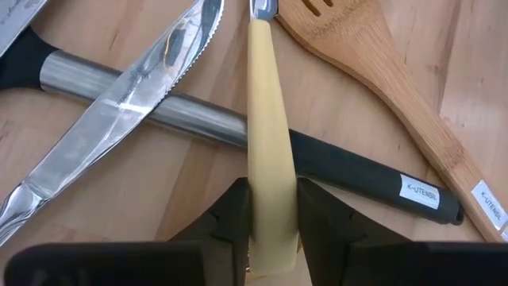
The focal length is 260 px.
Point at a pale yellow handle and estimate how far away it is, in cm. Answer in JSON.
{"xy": [272, 177], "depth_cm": 9.9}
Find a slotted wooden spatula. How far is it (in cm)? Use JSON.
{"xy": [339, 27], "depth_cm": 14.5}
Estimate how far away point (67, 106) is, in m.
0.113
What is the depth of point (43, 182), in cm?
9.7
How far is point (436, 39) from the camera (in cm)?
17.1
